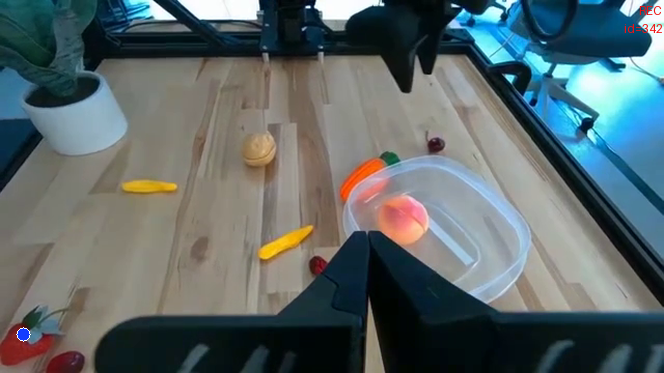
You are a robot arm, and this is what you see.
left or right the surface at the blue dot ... left
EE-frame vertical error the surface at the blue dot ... 15.5 cm down
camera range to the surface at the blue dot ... 27.8 cm
